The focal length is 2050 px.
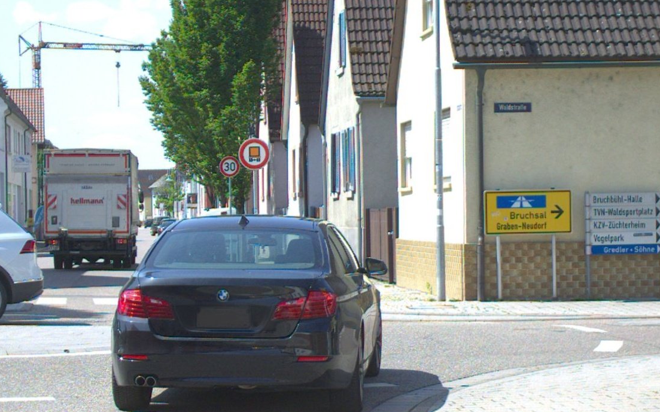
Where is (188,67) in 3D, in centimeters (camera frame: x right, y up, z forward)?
(-417, 405, 6038)

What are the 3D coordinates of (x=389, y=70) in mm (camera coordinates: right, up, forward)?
(1355, 3072, 46796)

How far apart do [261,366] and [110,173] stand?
46.1m

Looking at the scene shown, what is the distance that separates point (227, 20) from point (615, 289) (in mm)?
29707

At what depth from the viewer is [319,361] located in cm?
1423

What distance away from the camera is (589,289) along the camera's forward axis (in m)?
32.7

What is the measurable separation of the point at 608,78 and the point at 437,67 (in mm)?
5350

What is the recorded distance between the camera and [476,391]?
16921 millimetres

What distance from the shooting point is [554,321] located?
90.4 ft

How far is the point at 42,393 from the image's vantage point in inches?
661

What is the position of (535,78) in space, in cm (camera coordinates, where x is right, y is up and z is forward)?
(326, 201, 3271)

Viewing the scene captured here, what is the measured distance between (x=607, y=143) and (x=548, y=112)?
1.06 meters

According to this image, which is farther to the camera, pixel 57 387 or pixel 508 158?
pixel 508 158

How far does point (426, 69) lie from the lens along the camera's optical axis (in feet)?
128

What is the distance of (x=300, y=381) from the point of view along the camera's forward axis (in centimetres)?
1415

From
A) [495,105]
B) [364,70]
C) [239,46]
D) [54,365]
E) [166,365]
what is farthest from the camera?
[239,46]

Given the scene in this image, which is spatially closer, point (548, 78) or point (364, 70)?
point (548, 78)

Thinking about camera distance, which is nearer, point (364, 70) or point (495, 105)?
point (495, 105)

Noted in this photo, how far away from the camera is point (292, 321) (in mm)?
14218

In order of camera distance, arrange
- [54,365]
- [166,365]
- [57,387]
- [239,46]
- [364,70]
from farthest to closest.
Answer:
[239,46], [364,70], [54,365], [57,387], [166,365]

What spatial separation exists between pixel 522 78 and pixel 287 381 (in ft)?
62.5

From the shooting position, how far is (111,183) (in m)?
59.7

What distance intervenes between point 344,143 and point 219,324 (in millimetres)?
39762
